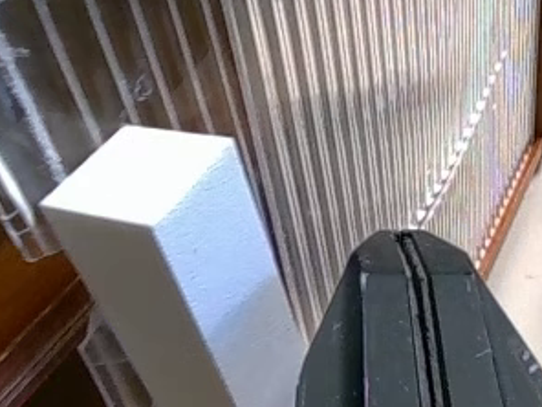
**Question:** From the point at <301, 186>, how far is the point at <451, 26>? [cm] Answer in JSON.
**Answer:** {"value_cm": 9.4}

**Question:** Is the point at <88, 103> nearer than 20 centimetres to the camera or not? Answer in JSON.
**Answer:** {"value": true}

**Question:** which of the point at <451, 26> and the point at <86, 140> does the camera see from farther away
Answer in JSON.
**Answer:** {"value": "point at <451, 26>"}

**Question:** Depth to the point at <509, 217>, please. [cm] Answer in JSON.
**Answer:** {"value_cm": 32.3}

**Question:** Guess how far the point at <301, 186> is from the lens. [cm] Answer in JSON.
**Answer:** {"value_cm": 14.3}

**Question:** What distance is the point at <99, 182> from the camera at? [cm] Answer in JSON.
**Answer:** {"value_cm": 9.3}

